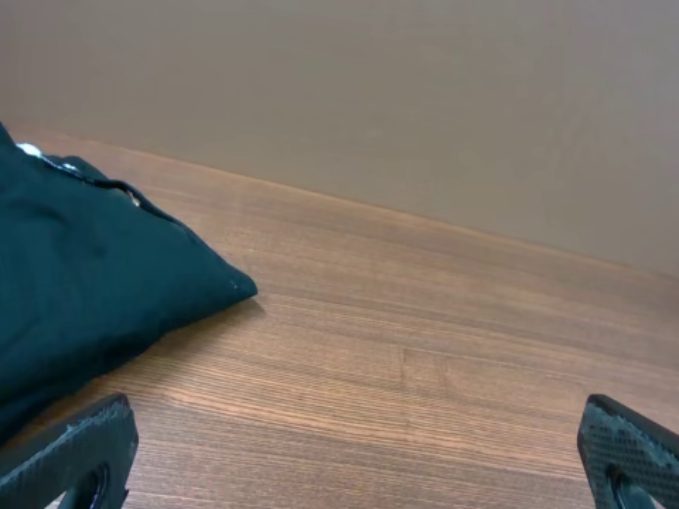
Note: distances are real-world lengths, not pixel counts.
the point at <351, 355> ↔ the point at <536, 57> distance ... 41 centimeters.
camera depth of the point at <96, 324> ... 27 centimeters.
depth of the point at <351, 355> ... 36 centimeters.
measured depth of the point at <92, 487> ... 8 centimeters.
